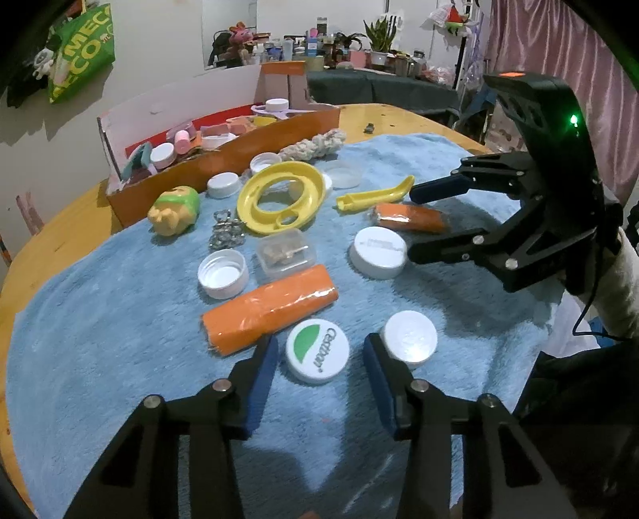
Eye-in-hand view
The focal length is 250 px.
### Suppose the image is mirrored so that its top and bottom trade places. Is the blue towel at pixel (112, 332) then on the left or right side?
left

### If the blue towel at pixel (112, 332) were knocked straight sideways toward the closer of the photo's left and right edges, which edge would it head for, left or right?
left

